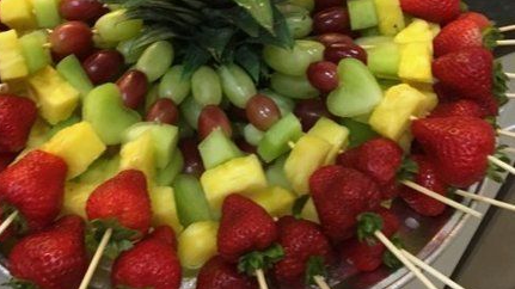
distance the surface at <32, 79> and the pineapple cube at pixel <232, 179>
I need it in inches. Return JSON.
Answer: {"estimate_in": 6.0}
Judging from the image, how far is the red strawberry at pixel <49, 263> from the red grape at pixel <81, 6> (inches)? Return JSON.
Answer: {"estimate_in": 7.4}
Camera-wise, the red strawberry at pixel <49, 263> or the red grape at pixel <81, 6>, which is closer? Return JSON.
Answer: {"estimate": "red strawberry"}
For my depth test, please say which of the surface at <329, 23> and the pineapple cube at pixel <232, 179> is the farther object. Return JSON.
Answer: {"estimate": "surface at <329, 23>"}
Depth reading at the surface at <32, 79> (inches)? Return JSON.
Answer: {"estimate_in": 24.9}
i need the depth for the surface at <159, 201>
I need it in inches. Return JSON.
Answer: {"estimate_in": 22.8}
